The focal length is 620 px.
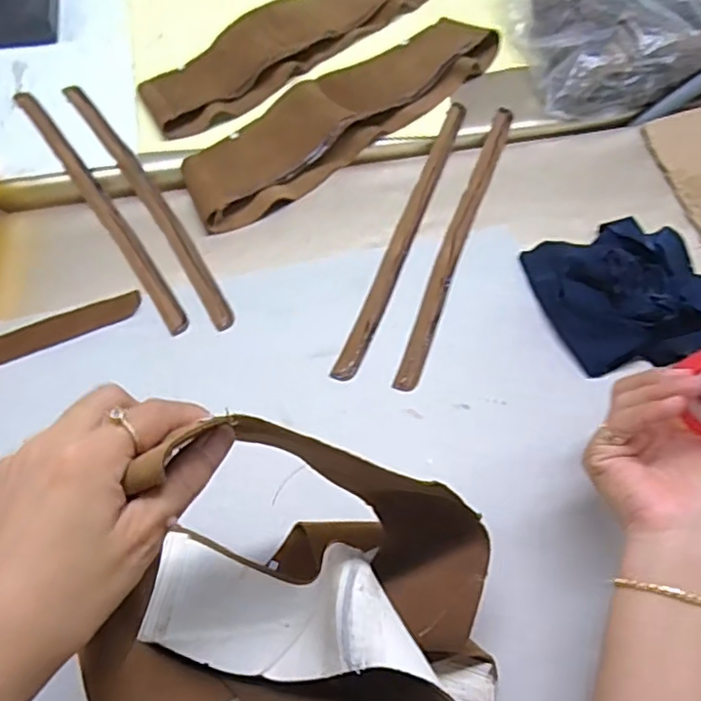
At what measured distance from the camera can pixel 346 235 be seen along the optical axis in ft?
1.800

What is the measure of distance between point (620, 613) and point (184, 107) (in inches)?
21.31

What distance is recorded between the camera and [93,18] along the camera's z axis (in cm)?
66.6

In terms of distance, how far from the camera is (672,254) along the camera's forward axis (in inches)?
20.84

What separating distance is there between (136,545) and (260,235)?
1.166 ft

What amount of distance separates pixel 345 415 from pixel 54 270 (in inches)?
10.84

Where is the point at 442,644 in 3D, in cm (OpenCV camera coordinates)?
(5.1, 16.4, 33.8)

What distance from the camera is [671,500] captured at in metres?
0.352

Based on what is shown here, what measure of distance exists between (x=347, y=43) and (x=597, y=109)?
0.256 meters

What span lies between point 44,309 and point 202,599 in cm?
27.5

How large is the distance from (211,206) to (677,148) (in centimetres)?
43.0

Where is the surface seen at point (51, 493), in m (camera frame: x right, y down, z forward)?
(-0.112, 0.053, 0.221)

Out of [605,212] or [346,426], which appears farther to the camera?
[605,212]

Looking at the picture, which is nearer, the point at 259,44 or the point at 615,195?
the point at 615,195

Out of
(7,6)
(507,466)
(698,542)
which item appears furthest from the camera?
(7,6)

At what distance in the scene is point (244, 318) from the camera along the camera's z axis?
50.1cm

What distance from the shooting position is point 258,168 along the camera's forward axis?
0.568 meters

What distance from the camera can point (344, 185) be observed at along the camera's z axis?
582mm

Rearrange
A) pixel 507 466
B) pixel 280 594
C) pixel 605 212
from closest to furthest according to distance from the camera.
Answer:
pixel 280 594 → pixel 507 466 → pixel 605 212

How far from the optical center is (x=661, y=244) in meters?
0.539

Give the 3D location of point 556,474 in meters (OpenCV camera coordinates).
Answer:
(0.145, 0.088, 0.446)

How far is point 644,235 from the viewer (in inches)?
21.26

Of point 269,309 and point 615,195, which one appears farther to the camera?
point 615,195
